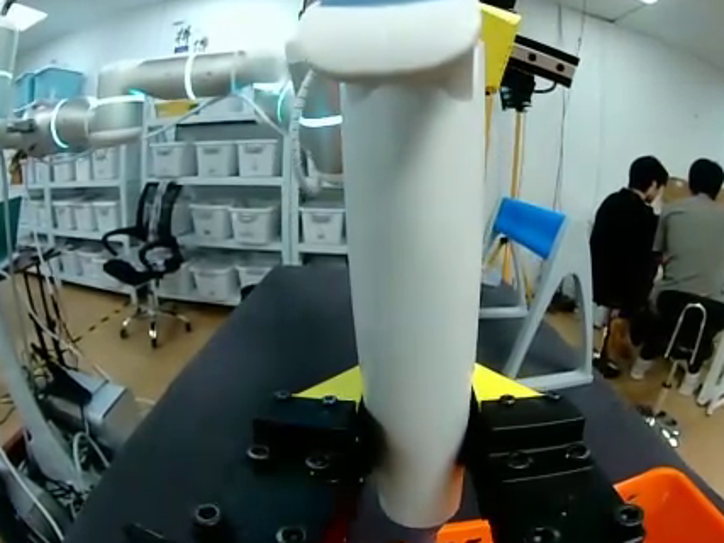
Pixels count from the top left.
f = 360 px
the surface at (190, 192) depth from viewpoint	2.59 m
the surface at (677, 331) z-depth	0.89 m
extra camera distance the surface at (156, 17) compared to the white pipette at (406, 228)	2.24 m
